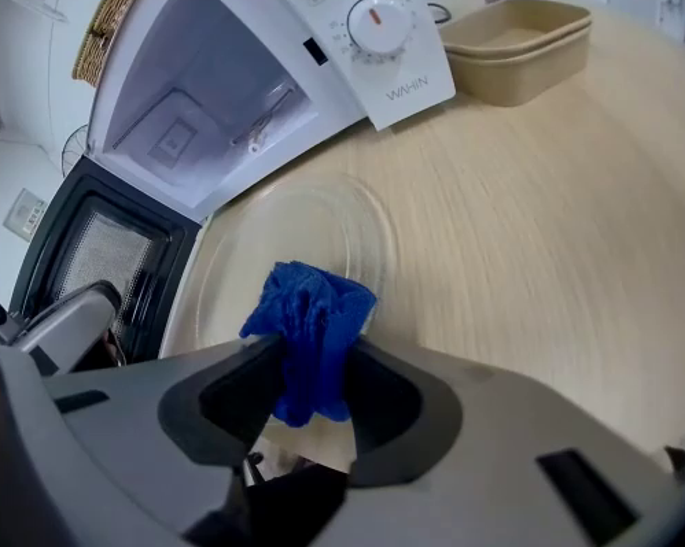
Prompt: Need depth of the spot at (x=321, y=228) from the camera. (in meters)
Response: That's 0.18 m.

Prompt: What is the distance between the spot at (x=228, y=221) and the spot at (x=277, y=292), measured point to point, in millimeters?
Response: roughly 247 mm

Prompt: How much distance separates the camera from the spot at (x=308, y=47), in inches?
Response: 4 in from the camera.

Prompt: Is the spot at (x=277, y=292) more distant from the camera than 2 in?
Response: Yes.

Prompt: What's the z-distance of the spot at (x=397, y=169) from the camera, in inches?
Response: The camera is 6 in from the spot at (x=397, y=169).

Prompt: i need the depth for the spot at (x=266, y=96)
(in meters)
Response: Roughly 0.33 m from the viewpoint.

